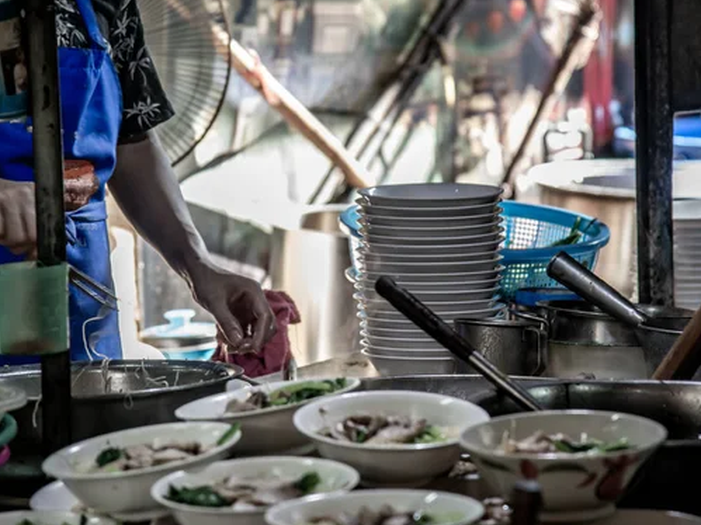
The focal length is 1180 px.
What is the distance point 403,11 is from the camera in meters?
6.32

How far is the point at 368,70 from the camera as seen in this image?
633cm

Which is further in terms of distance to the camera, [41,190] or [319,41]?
[319,41]

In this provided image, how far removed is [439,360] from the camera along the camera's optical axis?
2.65m

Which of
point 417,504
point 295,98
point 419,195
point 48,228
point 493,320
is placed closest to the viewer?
point 417,504

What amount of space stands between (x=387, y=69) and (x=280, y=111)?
3.30ft

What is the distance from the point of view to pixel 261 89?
549cm

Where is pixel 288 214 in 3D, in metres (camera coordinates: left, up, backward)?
(0.33, 0.26, -6.29)

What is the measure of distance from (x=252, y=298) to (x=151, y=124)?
0.66m

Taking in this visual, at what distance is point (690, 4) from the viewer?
2.81m

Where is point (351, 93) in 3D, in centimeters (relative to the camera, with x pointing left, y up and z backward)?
(-1, 90, -631)

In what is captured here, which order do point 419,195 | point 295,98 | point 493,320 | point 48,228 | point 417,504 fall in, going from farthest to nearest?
point 295,98
point 419,195
point 493,320
point 48,228
point 417,504

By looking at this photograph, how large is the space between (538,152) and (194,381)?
4.99 meters

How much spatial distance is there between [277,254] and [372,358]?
5.97ft

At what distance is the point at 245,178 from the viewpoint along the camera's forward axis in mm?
6195

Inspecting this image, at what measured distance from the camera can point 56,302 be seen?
4.94ft

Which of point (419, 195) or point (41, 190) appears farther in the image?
point (419, 195)

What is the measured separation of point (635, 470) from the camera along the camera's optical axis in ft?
4.18

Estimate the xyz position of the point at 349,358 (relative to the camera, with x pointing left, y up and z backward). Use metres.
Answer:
(0.00, -0.24, -2.90)

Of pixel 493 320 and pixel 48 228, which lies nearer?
pixel 48 228

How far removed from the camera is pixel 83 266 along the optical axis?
2700 mm

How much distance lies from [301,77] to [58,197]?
4.72 m

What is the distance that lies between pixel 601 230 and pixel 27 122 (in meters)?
1.40
